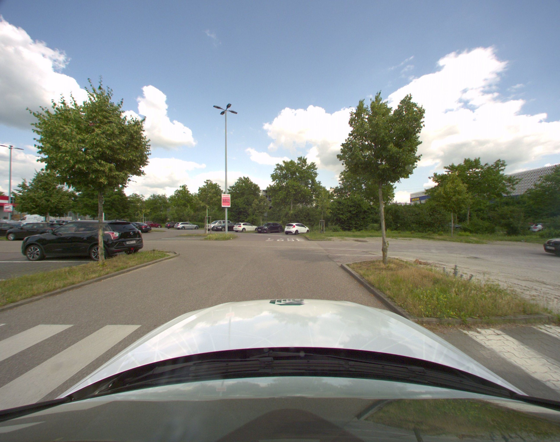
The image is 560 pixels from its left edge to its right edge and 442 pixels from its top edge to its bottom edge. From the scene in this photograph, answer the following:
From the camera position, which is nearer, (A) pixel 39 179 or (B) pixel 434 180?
(A) pixel 39 179

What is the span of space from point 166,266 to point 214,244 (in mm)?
6146

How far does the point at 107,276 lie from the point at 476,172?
3884 centimetres

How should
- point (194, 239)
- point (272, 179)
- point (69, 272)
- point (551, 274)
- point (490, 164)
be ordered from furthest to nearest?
point (272, 179) → point (490, 164) → point (194, 239) → point (551, 274) → point (69, 272)

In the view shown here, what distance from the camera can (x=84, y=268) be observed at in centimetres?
623

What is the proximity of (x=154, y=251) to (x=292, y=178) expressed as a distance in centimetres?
3791

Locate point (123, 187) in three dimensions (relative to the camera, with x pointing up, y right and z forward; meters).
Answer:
(1.05, -5.21, 6.82)

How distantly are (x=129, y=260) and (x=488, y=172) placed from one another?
3793 centimetres

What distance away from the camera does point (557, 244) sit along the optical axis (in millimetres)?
9919

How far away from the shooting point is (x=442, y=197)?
1920 cm

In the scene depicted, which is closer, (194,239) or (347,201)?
(194,239)

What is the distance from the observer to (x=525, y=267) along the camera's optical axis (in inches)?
283

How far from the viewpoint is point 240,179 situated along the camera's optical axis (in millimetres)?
55979

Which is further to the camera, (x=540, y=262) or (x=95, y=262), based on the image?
(x=540, y=262)

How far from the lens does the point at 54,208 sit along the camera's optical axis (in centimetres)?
2045

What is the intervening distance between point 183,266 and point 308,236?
1317 centimetres

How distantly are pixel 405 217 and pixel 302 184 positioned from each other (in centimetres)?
2290

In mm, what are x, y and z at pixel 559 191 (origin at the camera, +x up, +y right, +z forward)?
(4695, 46787, 35626)

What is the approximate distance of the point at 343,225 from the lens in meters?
30.7

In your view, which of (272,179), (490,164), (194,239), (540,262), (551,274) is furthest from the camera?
(272,179)

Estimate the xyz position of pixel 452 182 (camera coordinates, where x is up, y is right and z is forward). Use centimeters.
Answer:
(336, 1518, 1891)

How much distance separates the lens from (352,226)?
98.6 ft

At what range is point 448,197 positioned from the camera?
61.9 feet
